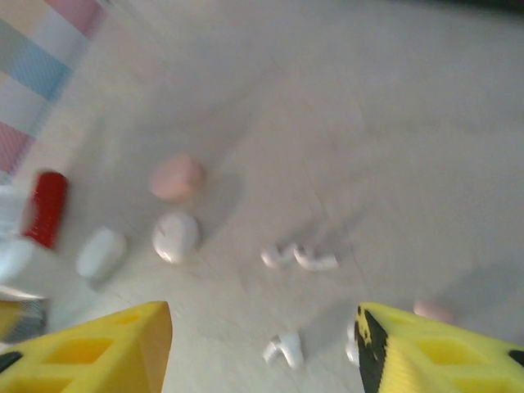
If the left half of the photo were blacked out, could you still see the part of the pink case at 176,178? no
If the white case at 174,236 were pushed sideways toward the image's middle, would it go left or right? right
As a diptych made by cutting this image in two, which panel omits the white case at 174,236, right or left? right
